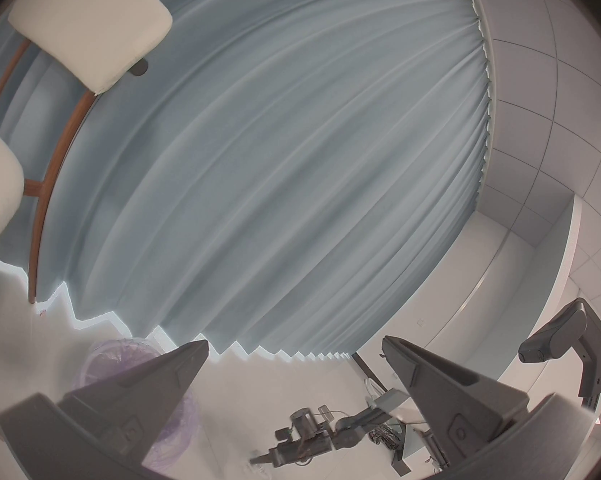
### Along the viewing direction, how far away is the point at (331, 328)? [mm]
~1235 millimeters

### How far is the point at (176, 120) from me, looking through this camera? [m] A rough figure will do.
~0.29 meters

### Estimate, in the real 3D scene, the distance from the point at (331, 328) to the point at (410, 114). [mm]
~1298 millimeters

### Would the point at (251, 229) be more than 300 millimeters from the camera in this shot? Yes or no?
yes

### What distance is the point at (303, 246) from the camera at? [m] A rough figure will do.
~0.69 meters

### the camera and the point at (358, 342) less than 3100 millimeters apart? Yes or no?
yes

